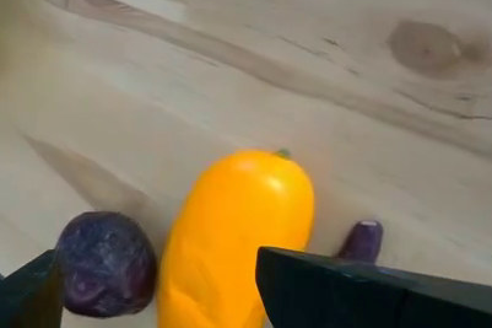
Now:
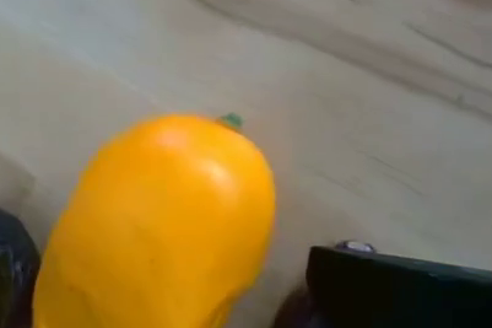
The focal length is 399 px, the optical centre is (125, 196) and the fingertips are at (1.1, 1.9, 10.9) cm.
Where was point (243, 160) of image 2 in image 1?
[292, 177]
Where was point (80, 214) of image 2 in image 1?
[189, 218]
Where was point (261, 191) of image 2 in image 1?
[305, 195]
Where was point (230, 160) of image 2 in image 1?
[283, 178]
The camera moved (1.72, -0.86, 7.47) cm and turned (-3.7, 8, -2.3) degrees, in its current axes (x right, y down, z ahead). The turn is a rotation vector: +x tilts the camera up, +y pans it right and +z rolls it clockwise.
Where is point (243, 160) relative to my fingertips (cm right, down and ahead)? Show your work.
Same point in image 1: (292, 177)
Lens distortion: small, but the shift is too small to rely on once the turn is undone
Depth by eye ≈ 9.4 cm
Right of the camera = (x − centre x) × depth / focal length = (243 − 125) × 9.4 / 399 = 2.8 cm
Down from the camera = (y − centre y) × depth / focal length = (160 − 196) × 9.4 / 399 = -0.8 cm
Offset = (right, down, depth) − fingertips = (2.8, -0.8, 9.4) − (1.1, 1.9, 10.9) = (1.7, -2.7, -1.5) cm
Between the fingers? no
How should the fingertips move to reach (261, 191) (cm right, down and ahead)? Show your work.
Same point in image 1: (305, 195)
Lens distortion: small
Without the rotation = (305, 195) rotated by (3.7, -8, 2.3) degrees = (242, 176)
Shift in x = 242 − 261 = -19 px
Pixels from centre = 242 − 125 = 117 px
Depth = (focal length × move right − pixels from centre × move ahead) / shift = (399 × 1.72 − 117 × 7.47) / (-19) = (686.28 − 873.99) / (-19) = -187.71 / (-19) = 9.9 cm
Right of the camera = (x − centre x) × depth / focal length = (261 − 125) × 9.9 / 399 = 3.4 cm
Down from the camera = (y − centre y) × depth / focal length = (191 − 196) × 9.9 / 399 = -0.1 cm
Offset = (right, down, depth) − fingertips = (3.4, -0.1, 9.9) − (1.1, 1.9, 10.9) = (2.3, -2.0, -1.0) cm
Between the fingers? no
